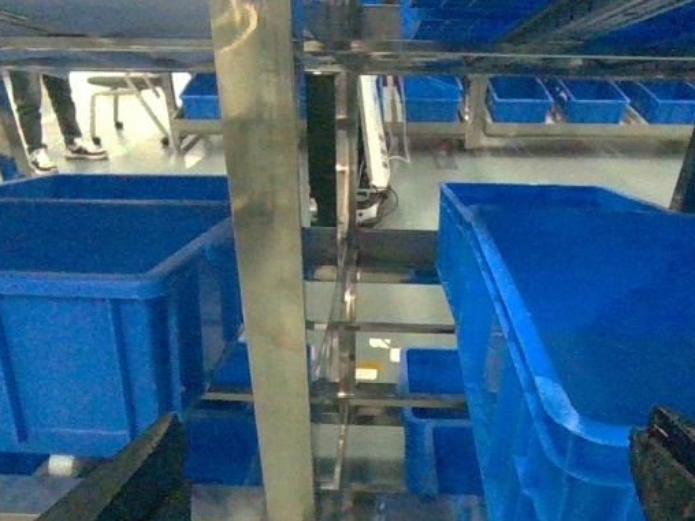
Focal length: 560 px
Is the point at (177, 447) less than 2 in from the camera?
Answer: No
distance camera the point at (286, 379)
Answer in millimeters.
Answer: 357 mm
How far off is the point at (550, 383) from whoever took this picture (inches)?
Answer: 11.8 in
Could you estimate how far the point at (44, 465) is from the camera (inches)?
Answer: 19.7 in
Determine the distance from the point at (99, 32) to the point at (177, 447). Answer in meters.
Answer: 0.530 m
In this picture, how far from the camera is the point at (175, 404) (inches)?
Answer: 19.9 in
